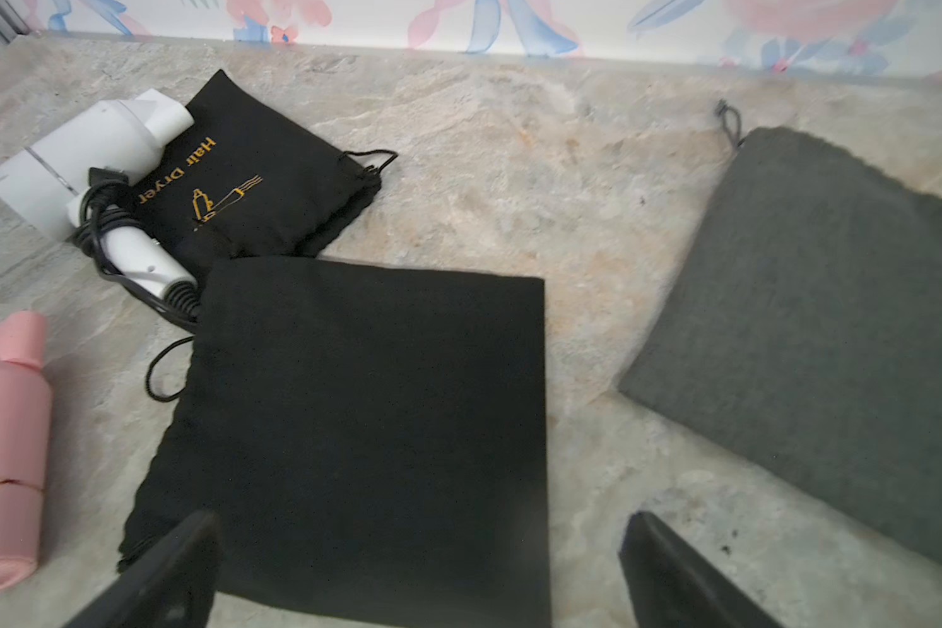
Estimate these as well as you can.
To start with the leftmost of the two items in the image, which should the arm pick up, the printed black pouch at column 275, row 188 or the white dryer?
the white dryer
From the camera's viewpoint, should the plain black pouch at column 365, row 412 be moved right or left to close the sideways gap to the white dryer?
left
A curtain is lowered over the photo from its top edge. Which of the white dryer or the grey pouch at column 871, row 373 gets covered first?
the white dryer
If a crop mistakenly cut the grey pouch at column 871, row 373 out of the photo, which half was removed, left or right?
right
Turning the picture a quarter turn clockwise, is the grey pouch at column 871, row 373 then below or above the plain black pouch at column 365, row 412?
below
